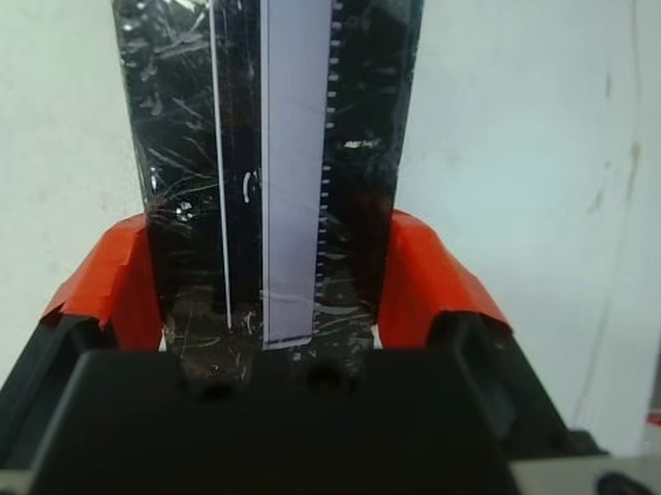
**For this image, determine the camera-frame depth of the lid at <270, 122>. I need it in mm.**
90mm.

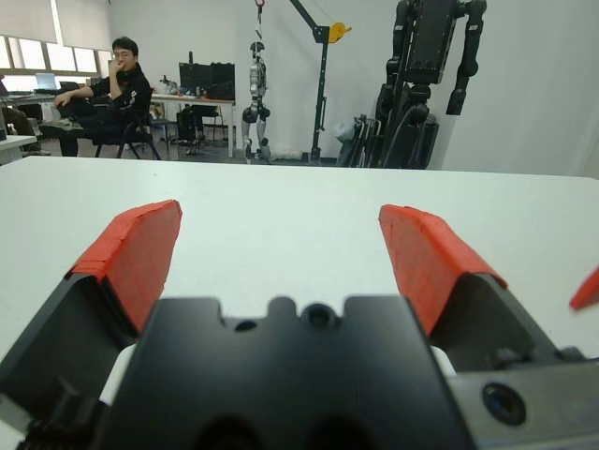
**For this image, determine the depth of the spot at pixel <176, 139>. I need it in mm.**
4018mm.

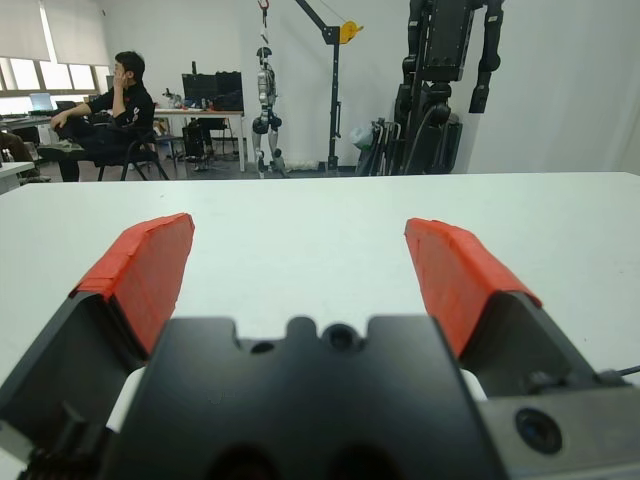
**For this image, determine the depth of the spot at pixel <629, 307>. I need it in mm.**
288mm.

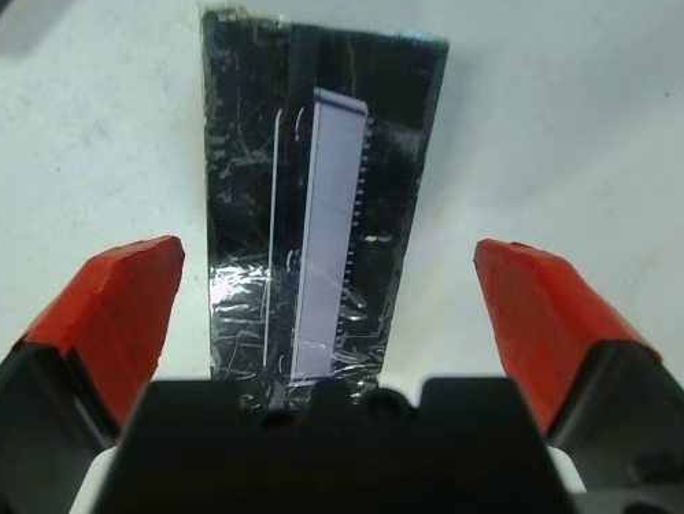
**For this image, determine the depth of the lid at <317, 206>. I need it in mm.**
117mm.

